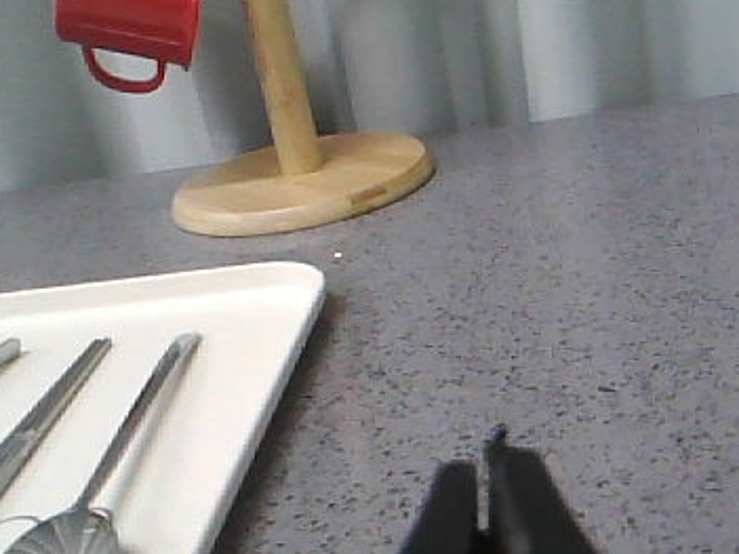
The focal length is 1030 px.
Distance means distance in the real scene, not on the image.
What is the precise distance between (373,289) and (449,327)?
5.9cm

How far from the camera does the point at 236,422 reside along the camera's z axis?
361mm

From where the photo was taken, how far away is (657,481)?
0.283 meters

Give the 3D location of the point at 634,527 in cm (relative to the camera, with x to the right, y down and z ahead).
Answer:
(6.9, 6.5, 26.7)

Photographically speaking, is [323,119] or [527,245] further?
[323,119]

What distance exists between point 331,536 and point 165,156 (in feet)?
1.517

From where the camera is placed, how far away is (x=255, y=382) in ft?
1.260

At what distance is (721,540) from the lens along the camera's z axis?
25.6 centimetres

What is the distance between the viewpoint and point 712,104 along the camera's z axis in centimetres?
61.7

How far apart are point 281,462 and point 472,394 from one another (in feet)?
0.219

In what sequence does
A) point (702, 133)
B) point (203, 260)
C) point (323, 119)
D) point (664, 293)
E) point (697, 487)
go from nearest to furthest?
point (697, 487) < point (664, 293) < point (203, 260) < point (702, 133) < point (323, 119)

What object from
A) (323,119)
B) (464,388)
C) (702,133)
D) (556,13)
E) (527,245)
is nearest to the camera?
(464,388)

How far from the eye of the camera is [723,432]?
298mm

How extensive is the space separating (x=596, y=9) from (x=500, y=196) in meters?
0.167

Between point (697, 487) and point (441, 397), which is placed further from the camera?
point (441, 397)

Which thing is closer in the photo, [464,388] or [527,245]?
[464,388]

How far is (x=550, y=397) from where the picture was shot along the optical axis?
33.6 cm

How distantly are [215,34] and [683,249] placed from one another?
1.189ft

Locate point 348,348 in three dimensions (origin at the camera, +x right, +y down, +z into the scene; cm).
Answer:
(-0.8, 2.7, 39.9)

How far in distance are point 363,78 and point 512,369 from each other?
34.8cm

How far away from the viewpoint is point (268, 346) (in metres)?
0.410

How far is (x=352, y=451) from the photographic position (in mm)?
330

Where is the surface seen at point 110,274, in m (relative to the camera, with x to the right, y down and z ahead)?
(-0.126, -0.001, 0.526)
